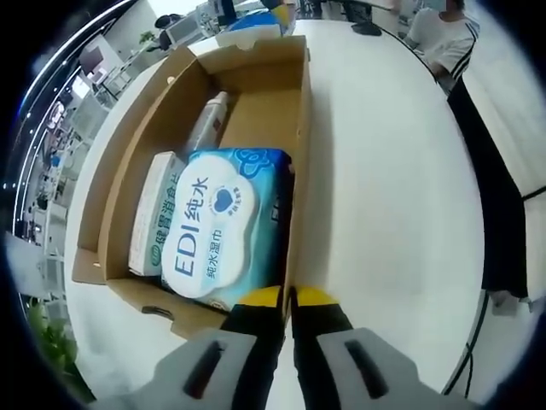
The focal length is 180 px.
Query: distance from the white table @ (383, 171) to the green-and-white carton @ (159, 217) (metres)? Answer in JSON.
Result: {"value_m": 0.227}
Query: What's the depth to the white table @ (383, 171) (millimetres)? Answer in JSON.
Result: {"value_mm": 172}
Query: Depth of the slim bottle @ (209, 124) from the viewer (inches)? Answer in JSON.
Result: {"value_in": 7.5}
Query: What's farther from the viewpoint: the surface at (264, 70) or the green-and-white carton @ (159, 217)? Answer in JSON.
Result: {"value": "surface at (264, 70)"}
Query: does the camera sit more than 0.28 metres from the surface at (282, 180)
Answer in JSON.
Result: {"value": false}
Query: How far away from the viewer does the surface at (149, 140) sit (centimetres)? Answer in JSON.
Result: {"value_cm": 13.5}
